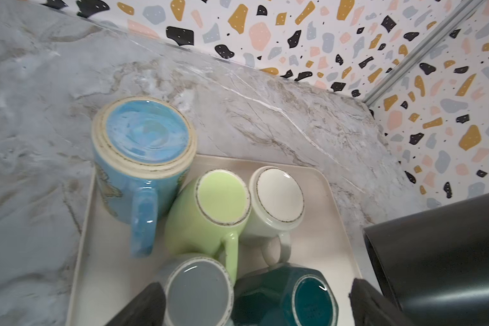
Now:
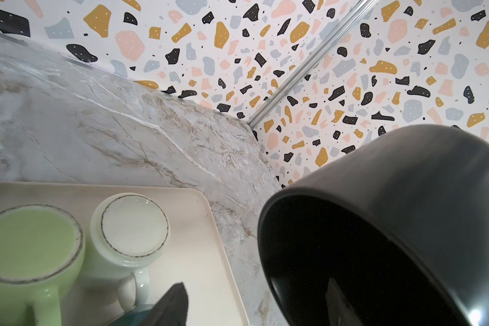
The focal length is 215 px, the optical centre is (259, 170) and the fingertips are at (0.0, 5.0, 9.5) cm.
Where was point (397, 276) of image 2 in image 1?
out of view
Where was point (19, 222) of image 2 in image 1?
[215, 180]
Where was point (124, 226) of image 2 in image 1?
[272, 193]
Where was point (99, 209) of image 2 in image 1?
[254, 177]
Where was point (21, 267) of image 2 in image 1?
[219, 213]
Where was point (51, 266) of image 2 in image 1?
[235, 216]
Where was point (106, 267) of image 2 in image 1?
[260, 226]
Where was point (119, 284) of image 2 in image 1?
[263, 243]
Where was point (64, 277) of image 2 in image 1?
[241, 226]
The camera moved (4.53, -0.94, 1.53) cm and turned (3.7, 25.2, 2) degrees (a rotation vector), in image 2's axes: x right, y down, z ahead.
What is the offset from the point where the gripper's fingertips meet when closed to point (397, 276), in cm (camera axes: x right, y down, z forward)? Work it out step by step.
In image 1: out of view, so can't triangulate
Depth by eye ≈ 12.0 cm
Right of the camera ≈ 7.8 cm
Down from the camera ≈ 5.5 cm
From the fingertips = (right, down, depth) − fingertips = (7.8, 5.5, 12.0) − (0.0, 5.0, 9.5) = (7.8, 0.5, 2.5) cm
Would closing now pinch that exact spot? no
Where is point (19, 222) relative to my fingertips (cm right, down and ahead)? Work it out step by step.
In image 1: (215, 180)
Lens distortion: small
With the camera's turn undone = (215, 180) rotated by (-3.7, -25.2, -2) degrees = (98, 202)
Parallax in x = 98 − 19 = 79 px
Pixels from centre = 98 − 259 = -161 px
Depth = (focal length × move right − pixels from centre × move ahead) ÷ parallax = (215 × 4.53 − (-161) × 1.53) ÷ 79 = (973.95 − (-246.33)) ÷ 79 = 1220.28 ÷ 79 = 15.4 cm
Right of the camera ≈ -17.2 cm
Down from the camera ≈ 3.5 cm
From the fingertips = (right, down, depth) − fingertips = (-17.2, 3.5, 15.4) − (0.0, 5.0, 9.5) = (-17.2, -1.5, 5.9) cm
Would closing now pinch that exact spot? no
